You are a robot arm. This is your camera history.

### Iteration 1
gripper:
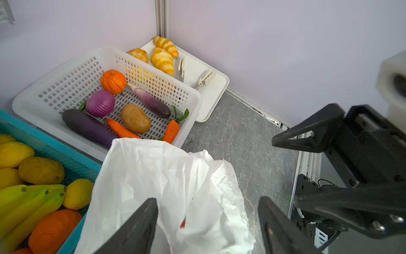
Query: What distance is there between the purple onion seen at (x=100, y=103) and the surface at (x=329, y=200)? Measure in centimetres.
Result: 47.2
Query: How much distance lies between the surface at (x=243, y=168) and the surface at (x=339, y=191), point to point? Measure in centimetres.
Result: 34.4
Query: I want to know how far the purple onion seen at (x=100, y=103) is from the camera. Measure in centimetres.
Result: 37.6
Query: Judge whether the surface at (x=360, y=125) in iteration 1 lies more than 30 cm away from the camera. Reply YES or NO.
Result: NO
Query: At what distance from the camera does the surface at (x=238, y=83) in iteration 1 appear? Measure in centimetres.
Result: 63.1

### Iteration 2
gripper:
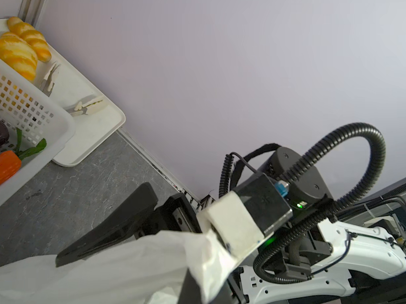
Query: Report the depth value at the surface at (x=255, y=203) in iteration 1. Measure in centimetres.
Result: 41.4
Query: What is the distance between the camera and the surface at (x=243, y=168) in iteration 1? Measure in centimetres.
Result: 45.4
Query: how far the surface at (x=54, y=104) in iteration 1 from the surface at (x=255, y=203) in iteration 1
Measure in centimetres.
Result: 58.6
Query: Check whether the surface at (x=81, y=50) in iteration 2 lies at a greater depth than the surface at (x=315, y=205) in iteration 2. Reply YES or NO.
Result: YES
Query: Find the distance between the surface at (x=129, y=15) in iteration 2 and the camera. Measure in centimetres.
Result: 56.0
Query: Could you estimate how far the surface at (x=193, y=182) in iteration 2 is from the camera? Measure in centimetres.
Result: 75.5
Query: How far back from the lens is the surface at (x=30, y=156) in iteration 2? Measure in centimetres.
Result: 40.5
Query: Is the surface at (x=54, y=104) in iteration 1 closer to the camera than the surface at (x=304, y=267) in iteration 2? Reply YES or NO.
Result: NO
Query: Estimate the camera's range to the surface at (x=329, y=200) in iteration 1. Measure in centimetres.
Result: 11.9
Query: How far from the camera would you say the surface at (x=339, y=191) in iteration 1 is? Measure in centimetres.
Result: 11.9
